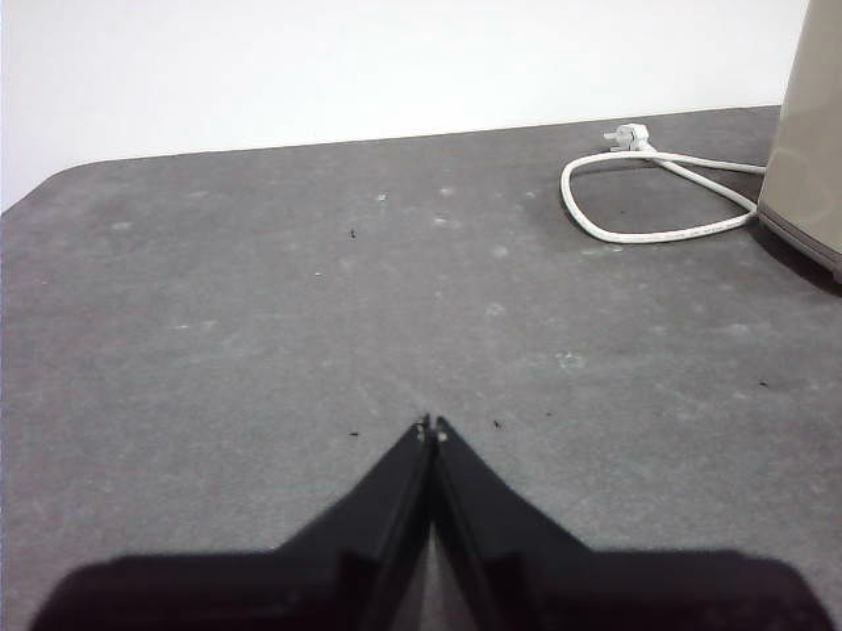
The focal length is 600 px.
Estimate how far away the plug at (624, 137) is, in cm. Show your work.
Real size ~ 4.4 cm
Opposite edges: (604, 137), (647, 137)
Size in pixels = 647 - 604 = 43 px
Depth = focal length * real size / size in pixels = 600 * 4.4 / 43 = 61.4 cm
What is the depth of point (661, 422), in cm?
30.3
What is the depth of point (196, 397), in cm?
33.7
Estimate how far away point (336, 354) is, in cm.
36.5
